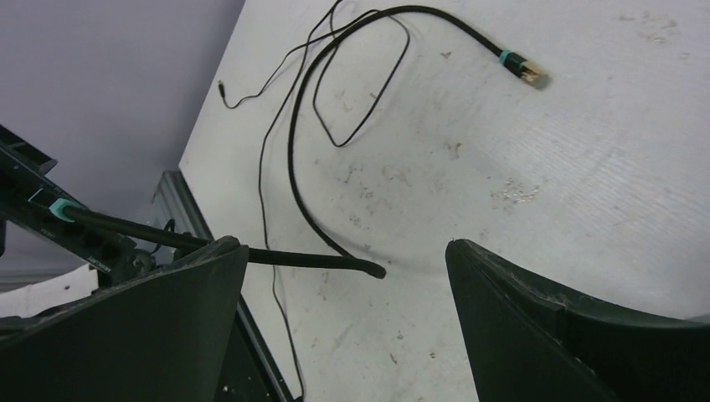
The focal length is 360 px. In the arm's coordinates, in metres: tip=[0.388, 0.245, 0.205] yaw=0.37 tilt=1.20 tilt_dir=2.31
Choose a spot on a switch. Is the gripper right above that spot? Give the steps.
Switch: pixel (30, 197)
Spot straight below the gripper: (508, 256)
Gap right in the image ≈ -0.143 m
Gap up in the image ≈ 0.025 m
Image right, in the arm's axes = (cos(yaw), sin(yaw)) = (cos(0.37), sin(0.37)) = (0.932, 0.362)
Image up, in the arm's axes = (-sin(yaw), cos(yaw)) = (-0.362, 0.932)
Move = gap right × image right + gap up × image up = -0.143 × (0.932, 0.362) + 0.025 × (-0.362, 0.932) = (-0.142, -0.028) m
Target = tip + move = (0.388, 0.245) + (-0.142, -0.028) = (0.246, 0.217) m
Length of the move = √((-0.142)² + (-0.028)²) = 0.145 m
Lined up (within 0.02 m)? 0.145 ≥ 0.02, so no
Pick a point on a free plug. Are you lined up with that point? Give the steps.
Free plug: pixel (523, 71)
Spot straight below the gripper: (508, 256)
Gap right in the image ≈ 0.026 m
Gap up in the image ≈ 0.148 m
Image right, in the arm's axes = (cos(yaw), sin(yaw)) = (cos(0.37), sin(0.37)) = (0.932, 0.362)
Image up, in the arm's axes = (-sin(yaw), cos(yaw)) = (-0.362, 0.932)
Move = gap right × image right + gap up × image up = 0.026 × (0.932, 0.362) + 0.148 × (-0.362, 0.932) = (-0.029, 0.147) m
Target = tip + move = (0.388, 0.245) + (-0.029, 0.147) = (0.359, 0.392) m
Length of the move = √((-0.029)² + 0.147²) = 0.150 m
Lined up (within 0.02 m)? 0.150 ≥ 0.02, so no
